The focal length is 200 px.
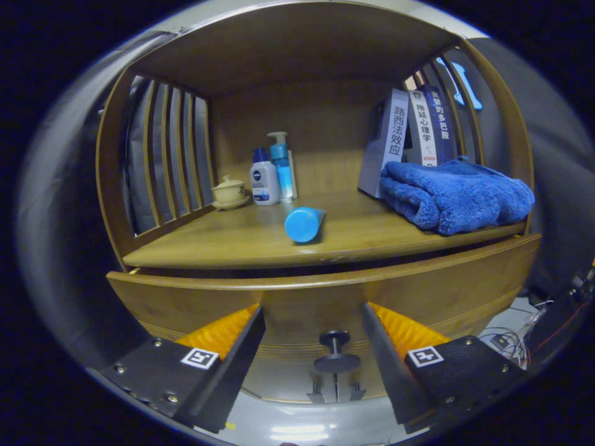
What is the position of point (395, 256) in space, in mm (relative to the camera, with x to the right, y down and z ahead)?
(81, 32, 153)

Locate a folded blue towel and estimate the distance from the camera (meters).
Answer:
[455,195], 0.134 meters

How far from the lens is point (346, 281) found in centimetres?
12.7

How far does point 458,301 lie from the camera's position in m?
0.122

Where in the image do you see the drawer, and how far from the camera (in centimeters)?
[300, 297], 13.1 centimeters

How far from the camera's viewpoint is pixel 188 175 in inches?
15.78

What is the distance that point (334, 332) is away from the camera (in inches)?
5.10

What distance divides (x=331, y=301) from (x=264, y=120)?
0.494 meters

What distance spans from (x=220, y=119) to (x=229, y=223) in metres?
0.370

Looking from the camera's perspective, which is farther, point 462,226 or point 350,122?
point 350,122

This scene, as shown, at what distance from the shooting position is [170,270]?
0.188 meters

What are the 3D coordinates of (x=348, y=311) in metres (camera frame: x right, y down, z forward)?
(0.035, 0.073, 0.130)

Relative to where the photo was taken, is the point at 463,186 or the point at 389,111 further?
the point at 389,111

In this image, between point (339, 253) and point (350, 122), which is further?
point (350, 122)

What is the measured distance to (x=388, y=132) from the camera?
28.7 centimetres

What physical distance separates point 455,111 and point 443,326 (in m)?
0.376

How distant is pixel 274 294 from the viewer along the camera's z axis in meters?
0.132

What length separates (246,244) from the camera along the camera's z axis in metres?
0.203

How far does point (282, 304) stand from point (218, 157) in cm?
48.9
